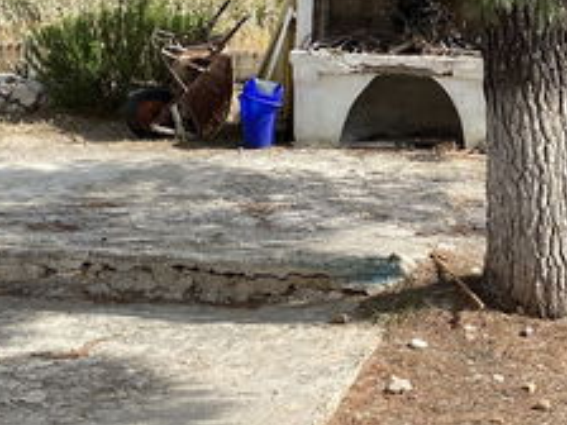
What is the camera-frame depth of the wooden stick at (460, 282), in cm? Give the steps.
Edges: (429, 253), (481, 311)
Real size across the view: about 37.6 cm
Size in the image = sqrt((481 - 429)^2 + (311 - 253)^2) = 78 px
Focal length: about 1400 px
Depth = focal length * real size / size in the image = 1400 * 37.6 / 78 = 674.9 cm
